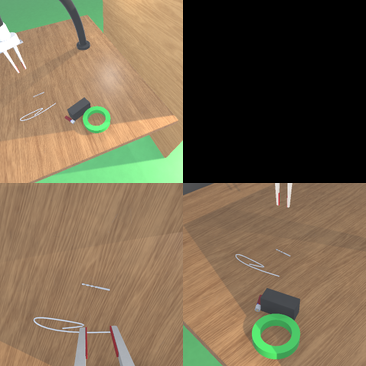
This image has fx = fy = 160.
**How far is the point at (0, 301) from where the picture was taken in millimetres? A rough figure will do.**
330 millimetres from the camera.

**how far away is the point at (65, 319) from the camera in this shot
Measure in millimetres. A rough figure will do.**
Its depth is about 348 millimetres.

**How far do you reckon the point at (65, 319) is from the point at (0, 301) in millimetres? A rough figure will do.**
It's about 137 millimetres.

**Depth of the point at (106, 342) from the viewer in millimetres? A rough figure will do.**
The point at (106, 342) sits about 368 millimetres away.

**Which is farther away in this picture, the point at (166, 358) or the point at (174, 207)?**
The point at (166, 358).

